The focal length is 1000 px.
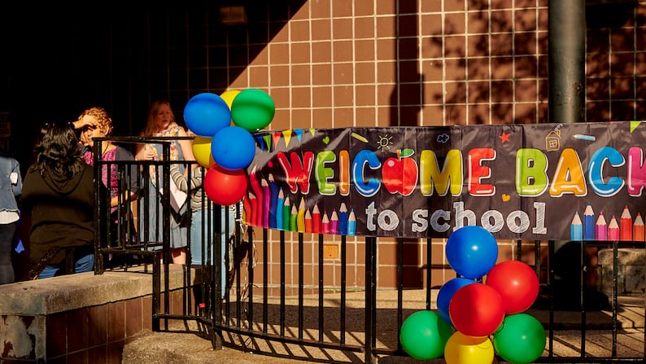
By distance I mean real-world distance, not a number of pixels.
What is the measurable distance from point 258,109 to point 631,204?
225cm

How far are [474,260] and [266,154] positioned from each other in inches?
57.6

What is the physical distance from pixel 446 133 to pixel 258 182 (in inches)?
48.8

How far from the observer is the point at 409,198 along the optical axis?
5.33m

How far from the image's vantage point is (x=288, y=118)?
36.6 feet

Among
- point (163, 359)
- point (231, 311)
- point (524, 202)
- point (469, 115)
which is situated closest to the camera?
point (524, 202)

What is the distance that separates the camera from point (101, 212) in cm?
705

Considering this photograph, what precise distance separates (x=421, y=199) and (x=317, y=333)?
1942mm

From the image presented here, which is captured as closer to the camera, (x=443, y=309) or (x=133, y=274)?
(x=443, y=309)

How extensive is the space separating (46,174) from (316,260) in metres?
4.23

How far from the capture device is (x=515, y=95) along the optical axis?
1050 cm

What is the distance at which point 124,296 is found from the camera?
21.2 feet

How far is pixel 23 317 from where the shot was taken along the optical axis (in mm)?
5732

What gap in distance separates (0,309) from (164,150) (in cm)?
165

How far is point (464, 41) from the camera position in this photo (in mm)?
10579

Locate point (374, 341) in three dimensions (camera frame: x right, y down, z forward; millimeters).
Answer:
(283, 883, 5608)

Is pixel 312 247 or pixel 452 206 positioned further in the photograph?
pixel 312 247

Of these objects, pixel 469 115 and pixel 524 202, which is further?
pixel 469 115

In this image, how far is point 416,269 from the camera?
1074cm

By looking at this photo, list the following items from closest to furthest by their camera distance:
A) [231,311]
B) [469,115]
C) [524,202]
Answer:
[524,202], [231,311], [469,115]

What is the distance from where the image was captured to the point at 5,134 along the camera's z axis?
11528mm

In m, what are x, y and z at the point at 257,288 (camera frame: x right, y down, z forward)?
(-0.68, 1.09, 10.30)

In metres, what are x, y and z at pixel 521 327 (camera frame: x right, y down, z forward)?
(0.99, 0.73, 5.10)
